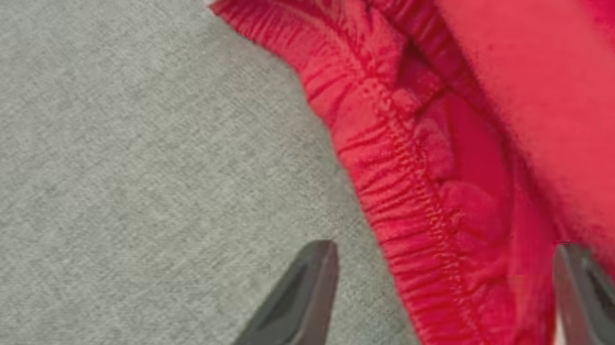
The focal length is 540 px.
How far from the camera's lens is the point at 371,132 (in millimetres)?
134

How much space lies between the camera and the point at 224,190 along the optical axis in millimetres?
158

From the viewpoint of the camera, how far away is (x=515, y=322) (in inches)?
4.45

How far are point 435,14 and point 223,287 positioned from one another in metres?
0.087

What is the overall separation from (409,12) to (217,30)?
8.2 centimetres

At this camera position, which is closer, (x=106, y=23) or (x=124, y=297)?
(x=124, y=297)

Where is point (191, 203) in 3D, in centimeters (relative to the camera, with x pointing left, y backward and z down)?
(3.1, -15.8, 0.9)

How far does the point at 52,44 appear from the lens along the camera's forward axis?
21.8 cm

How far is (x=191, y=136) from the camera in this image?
0.564 ft

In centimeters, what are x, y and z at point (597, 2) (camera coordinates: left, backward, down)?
(-7.0, -12.4, -4.2)

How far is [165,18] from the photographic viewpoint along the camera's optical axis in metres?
0.210

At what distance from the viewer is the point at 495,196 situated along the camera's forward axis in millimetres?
127

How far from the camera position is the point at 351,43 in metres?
0.147

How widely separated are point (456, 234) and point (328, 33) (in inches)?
2.72

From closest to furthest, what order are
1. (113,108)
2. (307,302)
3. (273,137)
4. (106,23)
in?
(307,302), (273,137), (113,108), (106,23)

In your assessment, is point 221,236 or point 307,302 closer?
point 307,302

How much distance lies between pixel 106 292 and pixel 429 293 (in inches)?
3.30

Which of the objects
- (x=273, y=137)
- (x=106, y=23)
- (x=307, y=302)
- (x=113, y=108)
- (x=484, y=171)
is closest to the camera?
(x=307, y=302)

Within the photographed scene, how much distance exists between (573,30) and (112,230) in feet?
0.426

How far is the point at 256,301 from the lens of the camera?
13.6 cm

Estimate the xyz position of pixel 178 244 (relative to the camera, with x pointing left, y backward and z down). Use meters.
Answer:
(0.033, -0.152, 0.019)

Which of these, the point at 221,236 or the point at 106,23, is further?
the point at 106,23

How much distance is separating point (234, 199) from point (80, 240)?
1.72 inches
